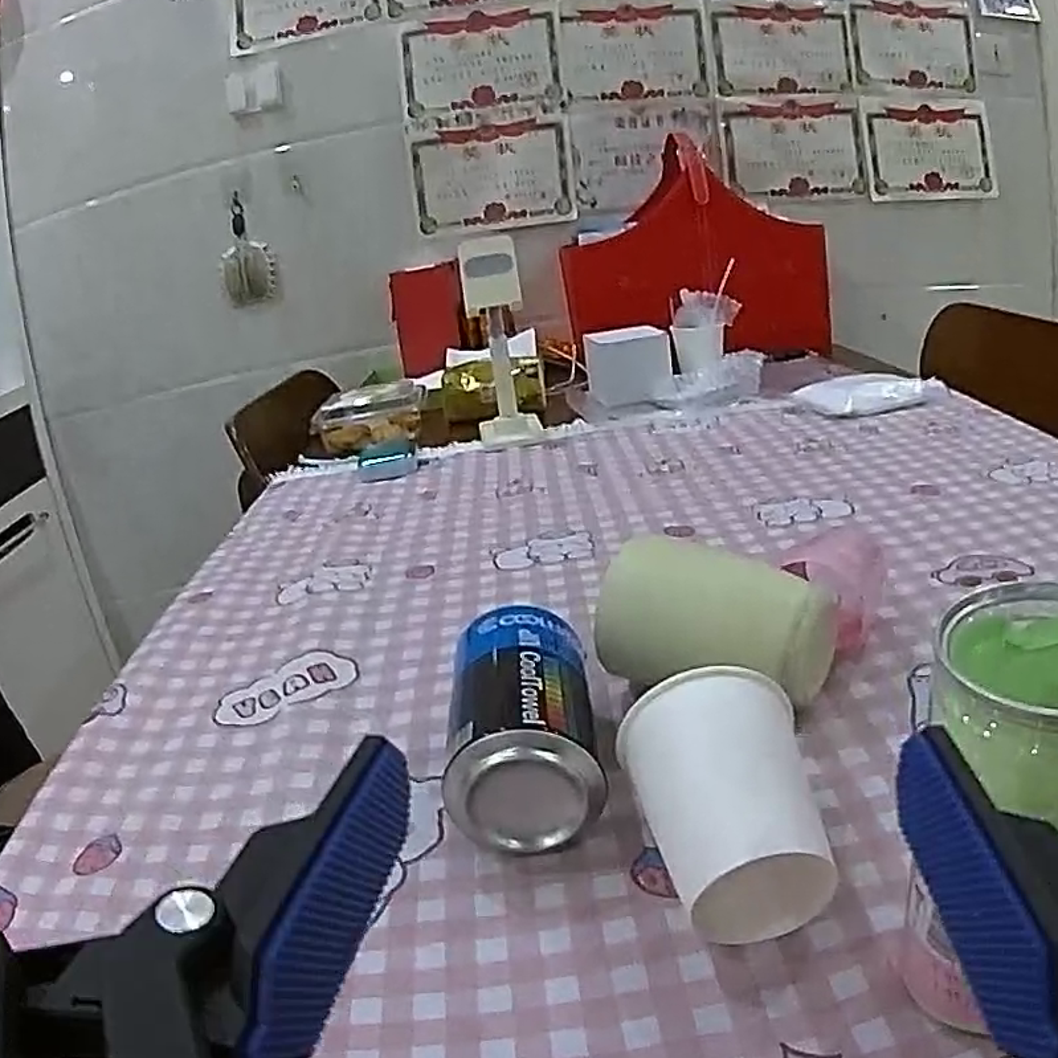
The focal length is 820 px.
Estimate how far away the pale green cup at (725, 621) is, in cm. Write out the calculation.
Actual size ≈ 11.8 cm
Endpoints: (595, 609), (835, 632)
Size in the image = √((835 − 595)² + (632 − 609)²) = 241 px
Distance = focal length × actual size ÷ size in the image = 820 × 11.8 ÷ 241 = 40.1 cm
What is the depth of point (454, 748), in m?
0.31
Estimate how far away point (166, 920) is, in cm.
6.9
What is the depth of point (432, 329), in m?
1.23
